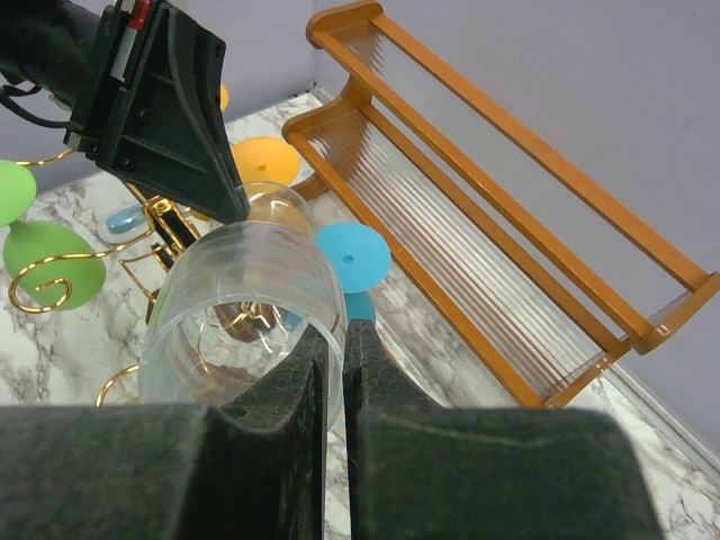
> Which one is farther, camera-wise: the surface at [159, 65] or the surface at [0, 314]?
The surface at [0, 314] is farther.
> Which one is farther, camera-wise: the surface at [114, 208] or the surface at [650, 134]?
The surface at [114, 208] is farther.
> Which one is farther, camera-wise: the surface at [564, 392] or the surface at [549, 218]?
The surface at [549, 218] is farther.
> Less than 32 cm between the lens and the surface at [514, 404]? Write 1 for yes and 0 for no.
0
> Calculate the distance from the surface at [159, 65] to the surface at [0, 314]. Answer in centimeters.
Best guess: 55.3 cm.
